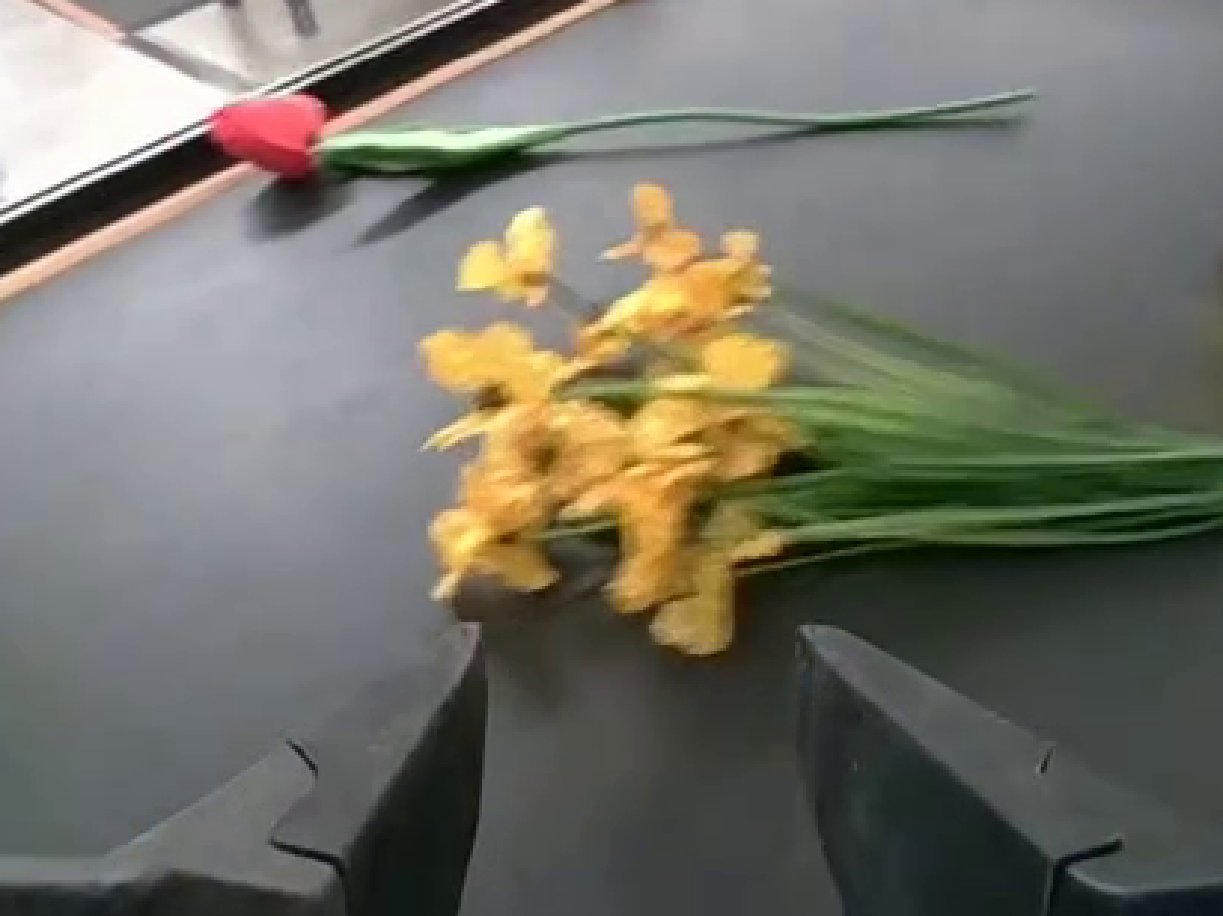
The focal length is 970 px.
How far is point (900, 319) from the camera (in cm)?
29.3
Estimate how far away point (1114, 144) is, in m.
0.35
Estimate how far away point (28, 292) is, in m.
0.39
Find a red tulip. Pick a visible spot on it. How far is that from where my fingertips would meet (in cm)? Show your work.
Where the fingertips would meet: pixel (652, 676), depth ≈ 11.0 cm
Red tulip: pixel (269, 129), depth ≈ 40.7 cm
Ahead = object depth - fingertip depth = 40.7 - 11.0 = 29.7 cm
Right of the fingertips ≈ -13.4 cm
Down from the fingertips ≈ -18.0 cm
Total distance = √(ahead² + right² + down²) = √(29.7² + (-13.4)² + (-18.0)²) = 37.2 cm
